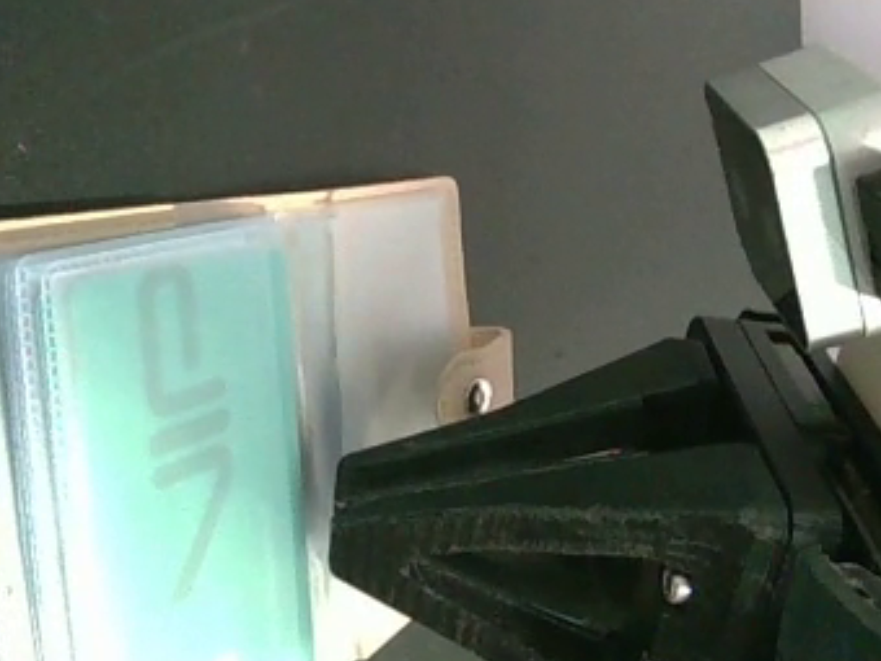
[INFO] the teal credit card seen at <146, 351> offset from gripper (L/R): left: 4.0 centimeters
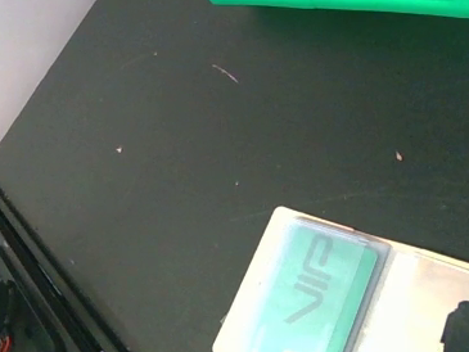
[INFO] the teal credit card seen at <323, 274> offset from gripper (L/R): right: 7.0 centimeters
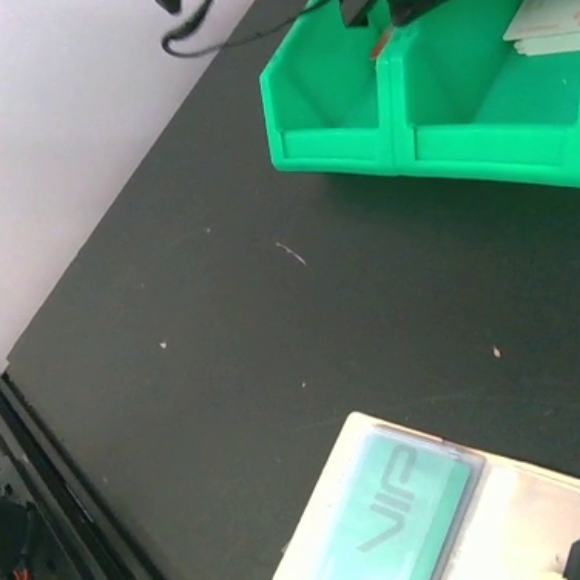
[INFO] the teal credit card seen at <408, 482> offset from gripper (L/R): right: 6.3 centimeters
